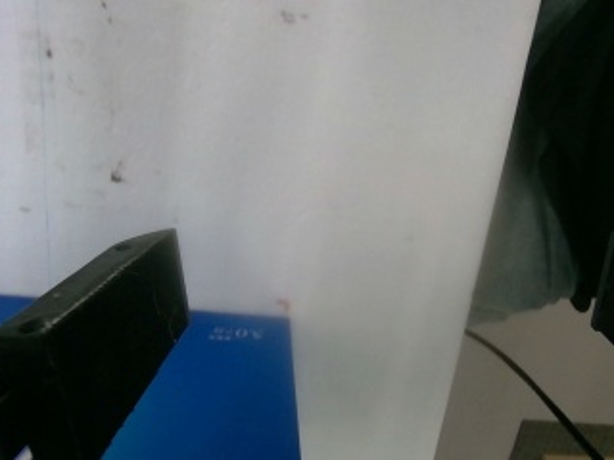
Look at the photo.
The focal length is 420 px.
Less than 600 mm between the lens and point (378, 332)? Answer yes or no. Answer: yes
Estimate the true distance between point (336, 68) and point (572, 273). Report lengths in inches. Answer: 13.2 in
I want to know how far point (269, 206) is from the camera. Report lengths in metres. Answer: 0.282 m
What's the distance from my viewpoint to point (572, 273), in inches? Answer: 16.2 in
